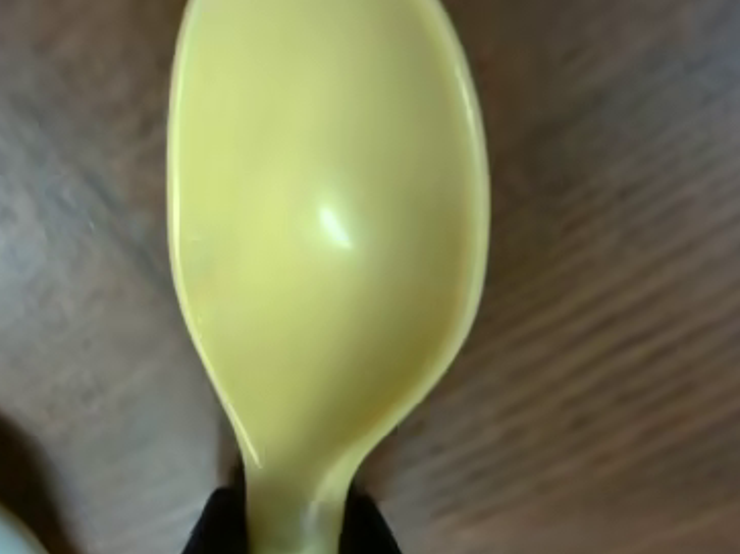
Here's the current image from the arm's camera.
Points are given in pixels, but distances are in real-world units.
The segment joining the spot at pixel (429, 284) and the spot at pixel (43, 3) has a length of two inches.
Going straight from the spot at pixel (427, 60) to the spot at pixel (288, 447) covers two inches.
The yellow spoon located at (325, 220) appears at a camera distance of three inches.
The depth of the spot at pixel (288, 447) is three inches.
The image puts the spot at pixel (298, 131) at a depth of three inches.
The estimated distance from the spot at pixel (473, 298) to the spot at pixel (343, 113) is one inch.
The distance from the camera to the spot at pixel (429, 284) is three inches.
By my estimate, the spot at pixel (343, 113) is three inches from the camera.
